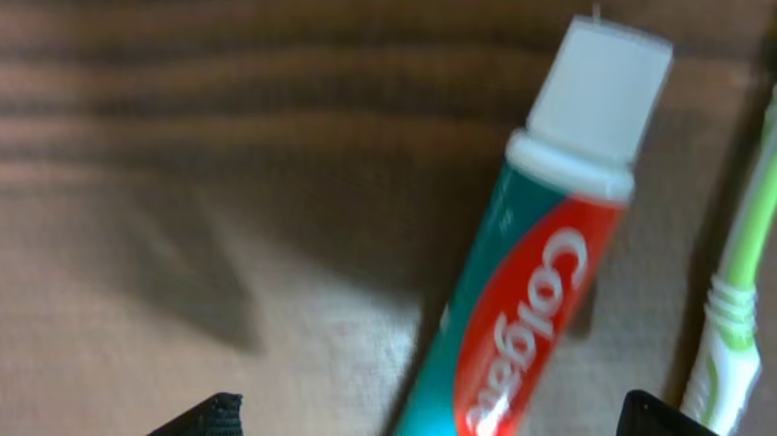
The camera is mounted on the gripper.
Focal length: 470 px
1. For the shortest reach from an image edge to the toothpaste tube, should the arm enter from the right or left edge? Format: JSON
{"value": "right"}
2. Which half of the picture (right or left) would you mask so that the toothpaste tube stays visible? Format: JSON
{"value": "left"}
